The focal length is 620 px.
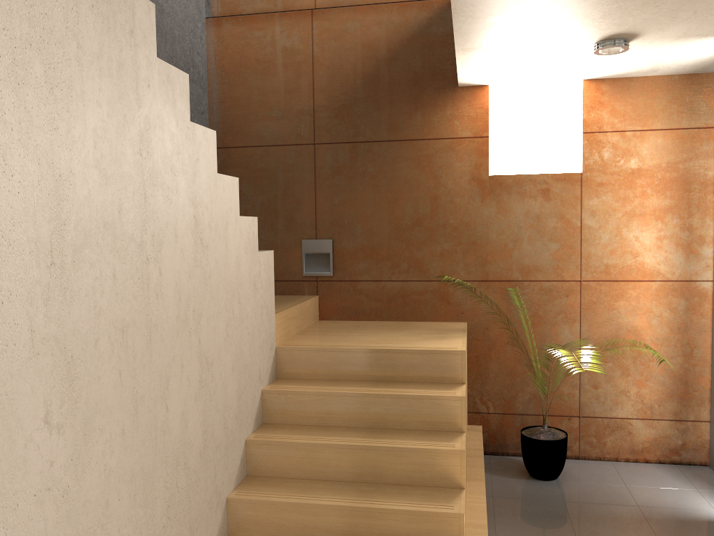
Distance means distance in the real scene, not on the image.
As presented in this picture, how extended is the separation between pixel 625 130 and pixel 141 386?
3.38 metres

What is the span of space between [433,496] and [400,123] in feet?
8.24

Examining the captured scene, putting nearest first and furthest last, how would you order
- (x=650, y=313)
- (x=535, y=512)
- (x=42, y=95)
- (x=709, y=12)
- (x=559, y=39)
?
(x=42, y=95) < (x=709, y=12) < (x=559, y=39) < (x=535, y=512) < (x=650, y=313)

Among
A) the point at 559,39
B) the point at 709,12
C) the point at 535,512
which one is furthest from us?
the point at 535,512

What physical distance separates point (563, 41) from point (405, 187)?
4.74 feet

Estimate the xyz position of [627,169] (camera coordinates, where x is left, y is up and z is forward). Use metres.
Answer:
(-1.75, 0.64, 4.01)

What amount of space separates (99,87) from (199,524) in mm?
1707

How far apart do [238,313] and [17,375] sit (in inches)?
57.0

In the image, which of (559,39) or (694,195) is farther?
(694,195)

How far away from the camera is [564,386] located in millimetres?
4169

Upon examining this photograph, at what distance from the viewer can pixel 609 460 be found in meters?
4.15

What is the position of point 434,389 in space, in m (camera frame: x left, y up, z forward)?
(-0.40, -0.63, 3.18)

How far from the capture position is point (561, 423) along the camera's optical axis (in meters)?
4.19

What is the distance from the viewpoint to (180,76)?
2340 mm

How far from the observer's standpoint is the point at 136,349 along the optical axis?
6.65 feet

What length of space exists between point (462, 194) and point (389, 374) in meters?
1.48

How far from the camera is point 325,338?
146 inches

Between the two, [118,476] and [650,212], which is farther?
[650,212]

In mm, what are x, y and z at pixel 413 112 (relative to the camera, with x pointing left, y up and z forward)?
(-385, 1068, 4238)

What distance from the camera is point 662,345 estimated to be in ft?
13.3

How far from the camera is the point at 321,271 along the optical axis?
4410 millimetres

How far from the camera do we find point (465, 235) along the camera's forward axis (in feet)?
13.9

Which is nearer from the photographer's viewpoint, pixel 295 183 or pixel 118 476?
pixel 118 476
